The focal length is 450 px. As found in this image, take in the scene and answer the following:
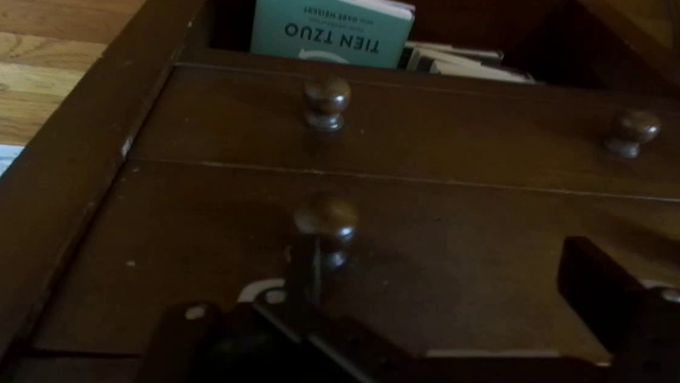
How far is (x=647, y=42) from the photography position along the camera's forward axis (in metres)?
0.418

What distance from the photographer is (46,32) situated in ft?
2.333

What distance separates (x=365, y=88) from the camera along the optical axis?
294mm

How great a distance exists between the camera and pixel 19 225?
0.169m

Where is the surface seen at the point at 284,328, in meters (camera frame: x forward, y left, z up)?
(0.102, 0.013, -0.032)

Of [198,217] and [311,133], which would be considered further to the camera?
[311,133]

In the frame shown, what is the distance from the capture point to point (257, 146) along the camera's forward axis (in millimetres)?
235

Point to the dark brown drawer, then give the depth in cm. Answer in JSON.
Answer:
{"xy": [446, 268], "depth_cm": 18.9}

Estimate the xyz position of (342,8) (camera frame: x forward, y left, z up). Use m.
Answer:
(0.458, -0.003, 0.185)

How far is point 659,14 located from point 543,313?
75.4 centimetres

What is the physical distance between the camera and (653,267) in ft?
0.665

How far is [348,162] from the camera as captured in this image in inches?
9.23

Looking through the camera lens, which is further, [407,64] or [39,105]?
[39,105]

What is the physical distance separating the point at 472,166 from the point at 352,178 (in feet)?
0.230

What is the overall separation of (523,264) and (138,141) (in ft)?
0.629

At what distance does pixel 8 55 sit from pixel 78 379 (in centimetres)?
79.5

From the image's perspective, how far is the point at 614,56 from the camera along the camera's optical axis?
1.392ft
